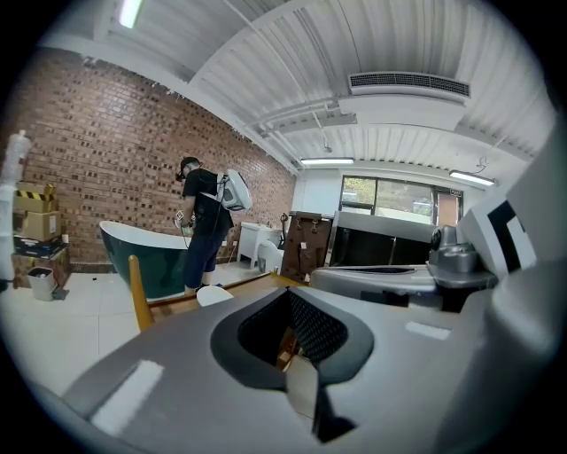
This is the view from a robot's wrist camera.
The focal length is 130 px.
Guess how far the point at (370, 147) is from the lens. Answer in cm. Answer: roughly 246.7 cm
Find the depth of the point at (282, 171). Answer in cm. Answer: roughly 344.1 cm
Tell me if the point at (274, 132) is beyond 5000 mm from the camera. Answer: no
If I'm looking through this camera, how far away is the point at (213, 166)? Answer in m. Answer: roughly 1.901 m
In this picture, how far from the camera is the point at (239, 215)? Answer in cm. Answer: roughly 252.8 cm
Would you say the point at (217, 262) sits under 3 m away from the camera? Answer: yes
